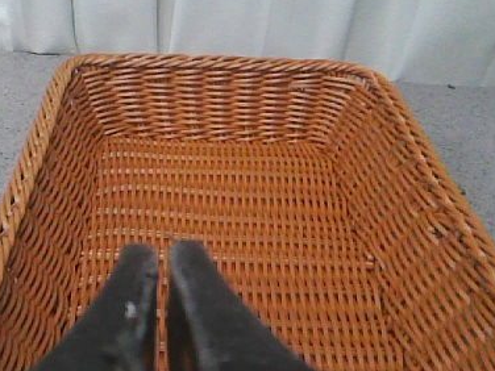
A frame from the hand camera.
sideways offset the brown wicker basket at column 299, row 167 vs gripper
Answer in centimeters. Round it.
10 to the right
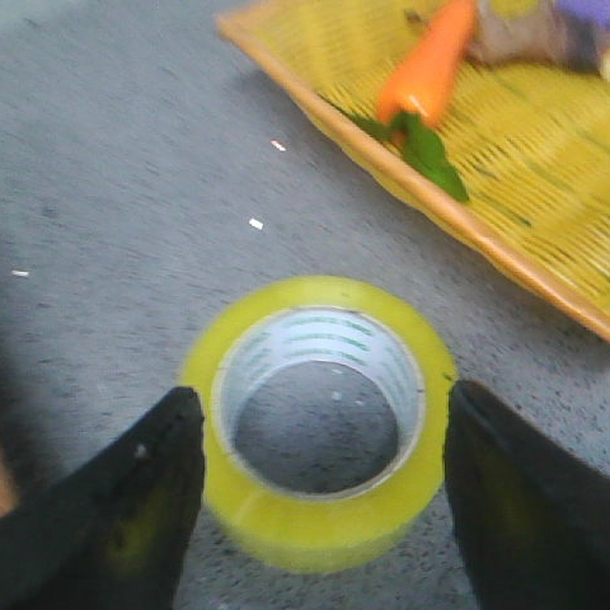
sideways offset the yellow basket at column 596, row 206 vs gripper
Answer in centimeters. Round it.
16 to the right
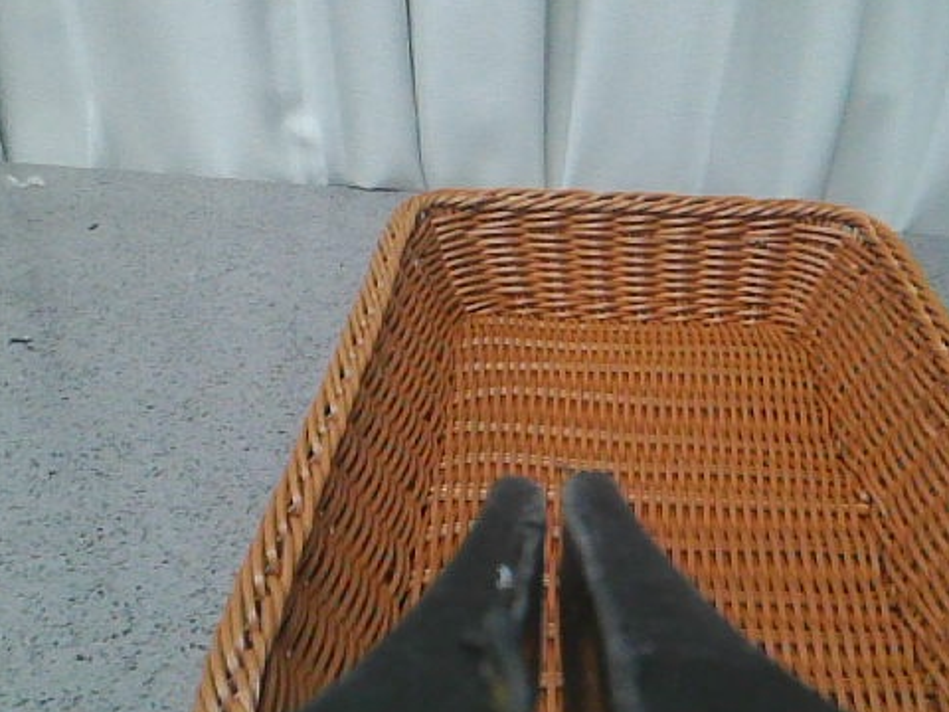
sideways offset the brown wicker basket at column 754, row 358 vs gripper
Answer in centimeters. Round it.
10 to the right
